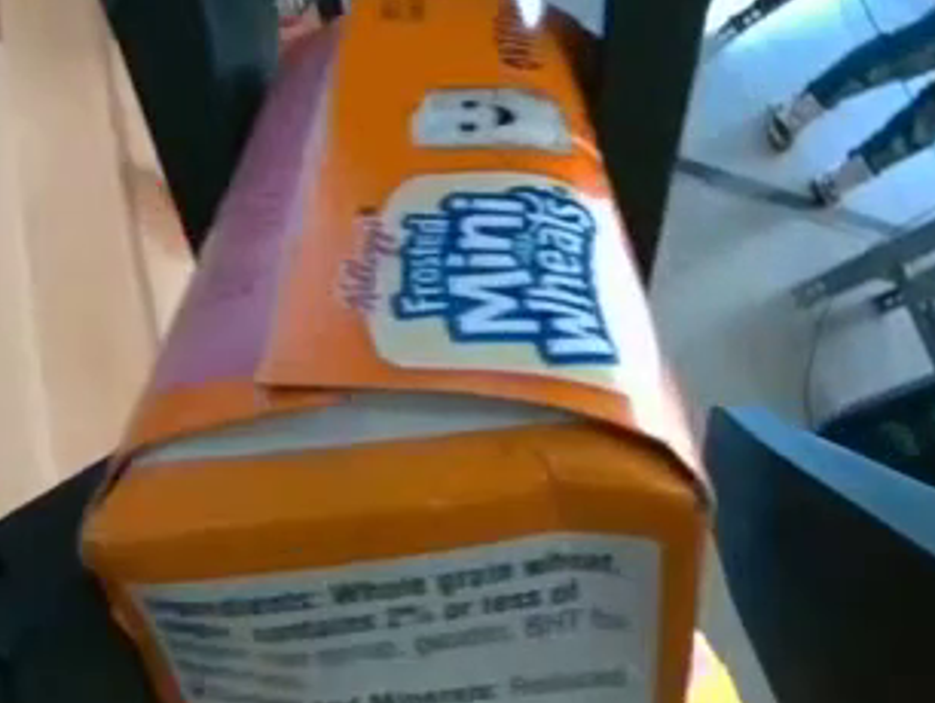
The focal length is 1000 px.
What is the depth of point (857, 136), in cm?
358.6
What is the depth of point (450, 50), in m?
0.105
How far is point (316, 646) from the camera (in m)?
0.073
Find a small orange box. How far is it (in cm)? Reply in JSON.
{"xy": [395, 536], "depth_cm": 6.7}
